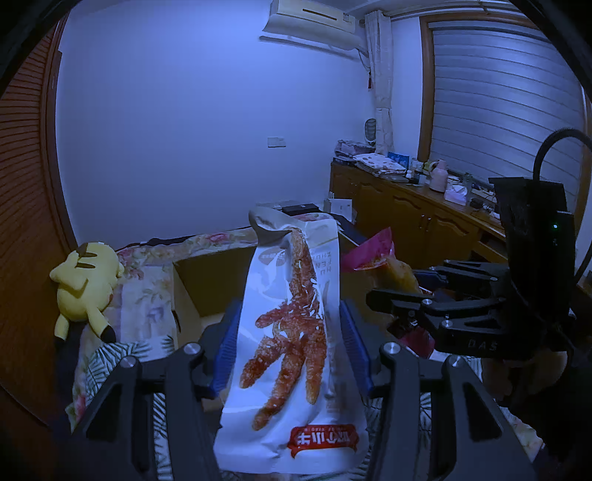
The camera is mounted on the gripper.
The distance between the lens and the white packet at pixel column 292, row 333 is eleven centimetres.
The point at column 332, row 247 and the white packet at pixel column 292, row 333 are seven centimetres apart.
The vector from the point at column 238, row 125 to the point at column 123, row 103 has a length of one hundred one centimetres.
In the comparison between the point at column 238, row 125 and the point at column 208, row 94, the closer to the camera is the point at column 208, row 94.
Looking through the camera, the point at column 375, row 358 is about seven centimetres away.
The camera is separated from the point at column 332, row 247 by fifteen centimetres.
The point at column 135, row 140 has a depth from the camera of one hundred thirty centimetres.
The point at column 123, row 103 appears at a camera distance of one hundred nine centimetres.
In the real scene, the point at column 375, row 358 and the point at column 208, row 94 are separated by one hundred ninety-four centimetres, point to point.
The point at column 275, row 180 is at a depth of two hundred five centimetres.
